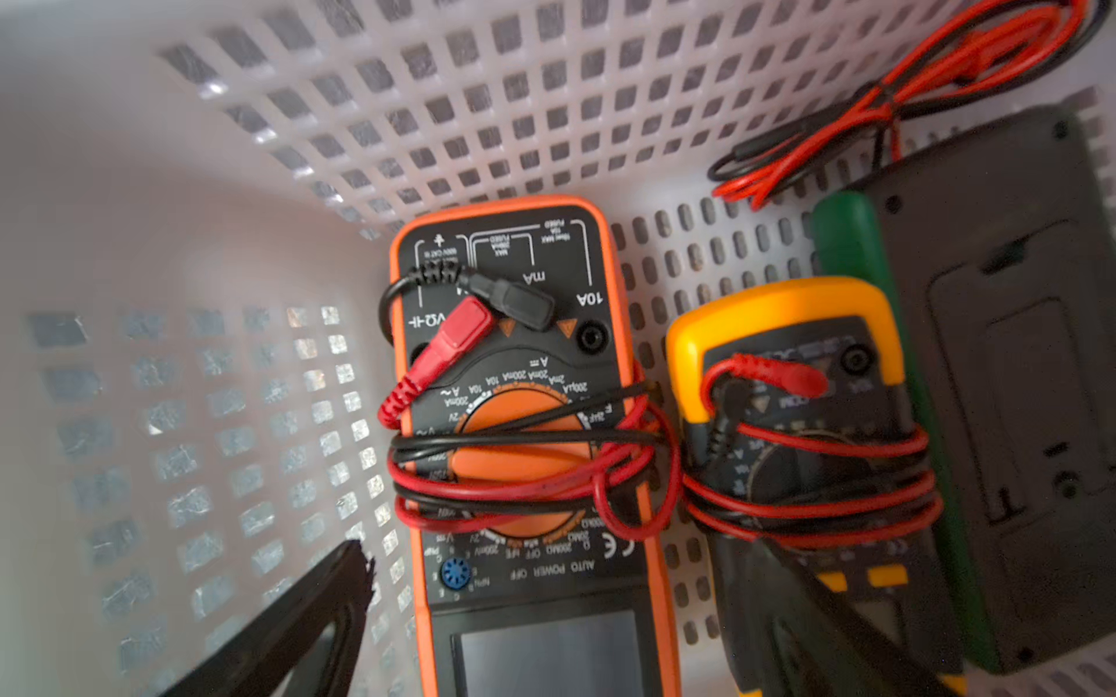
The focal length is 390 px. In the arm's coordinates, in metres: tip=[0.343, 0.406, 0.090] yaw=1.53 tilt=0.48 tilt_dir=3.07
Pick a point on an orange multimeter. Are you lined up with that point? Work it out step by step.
Orange multimeter: pixel (512, 407)
Spot straight below the gripper: (553, 526)
Error right in the image ~ -0.012 m
Error up in the image ~ 0.033 m
Image right, in the arm's axes = (cos(yaw), sin(yaw)) = (cos(1.53), sin(1.53)) = (0.041, 0.999)
Image up, in the arm's axes = (-sin(yaw), cos(yaw)) = (-0.999, 0.041)
Move = error right * image right + error up * image up = -0.012 * (0.041, 0.999) + 0.033 * (-0.999, 0.041) = (-0.033, -0.011) m
Goal = tip + move = (0.343, 0.406) + (-0.033, -0.011) = (0.310, 0.395) m
Length of the move = sqrt((-0.033)**2 + (-0.011)**2) = 0.035 m
Lined up (within 0.02 m)? 0.035 >= 0.02, so no
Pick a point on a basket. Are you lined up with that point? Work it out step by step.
Basket: pixel (423, 90)
Spot straight below the gripper: (553, 526)
Error right in the image ~ -0.033 m
Error up in the image ~ 0.109 m
Image right, in the arm's axes = (cos(yaw), sin(yaw)) = (cos(1.53), sin(1.53)) = (0.041, 0.999)
Image up, in the arm's axes = (-sin(yaw), cos(yaw)) = (-0.999, 0.041)
Move = error right * image right + error up * image up = -0.033 * (0.041, 0.999) + 0.109 * (-0.999, 0.041) = (-0.110, -0.028) m
Goal = tip + move = (0.343, 0.406) + (-0.110, -0.028) = (0.233, 0.378) m
Length of the move = sqrt((-0.110)**2 + (-0.028)**2) = 0.114 m
Lined up (within 0.02 m)? 0.114 >= 0.02, so no
